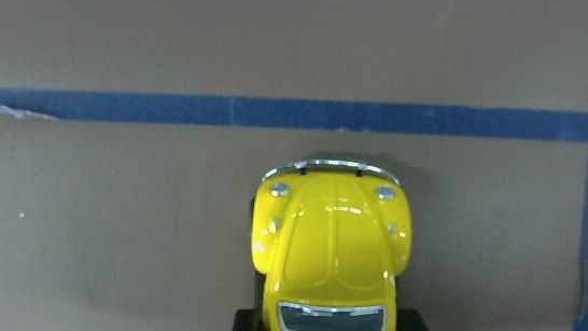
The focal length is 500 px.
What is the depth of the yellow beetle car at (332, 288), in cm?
13.5
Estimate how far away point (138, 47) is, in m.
0.17
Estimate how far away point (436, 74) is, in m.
0.17
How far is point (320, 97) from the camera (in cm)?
16.6
